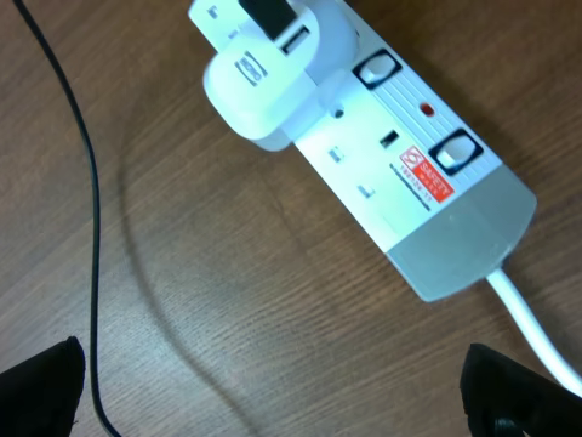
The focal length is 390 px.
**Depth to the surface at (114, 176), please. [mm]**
258 mm

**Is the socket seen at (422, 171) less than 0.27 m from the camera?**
Yes

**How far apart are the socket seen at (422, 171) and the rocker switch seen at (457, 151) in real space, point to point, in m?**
0.018 m

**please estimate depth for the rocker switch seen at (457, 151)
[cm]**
17.6 cm

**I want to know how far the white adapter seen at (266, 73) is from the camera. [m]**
0.165 m

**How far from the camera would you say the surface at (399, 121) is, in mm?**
181 mm

